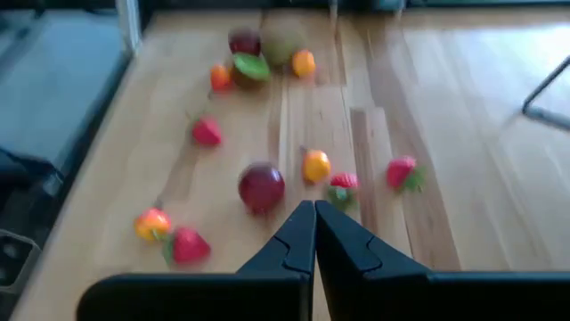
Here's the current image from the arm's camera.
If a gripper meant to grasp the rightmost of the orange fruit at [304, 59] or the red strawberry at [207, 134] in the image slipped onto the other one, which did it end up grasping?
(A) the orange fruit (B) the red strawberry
(B)

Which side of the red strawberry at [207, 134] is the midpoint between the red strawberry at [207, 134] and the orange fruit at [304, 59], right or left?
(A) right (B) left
(A)

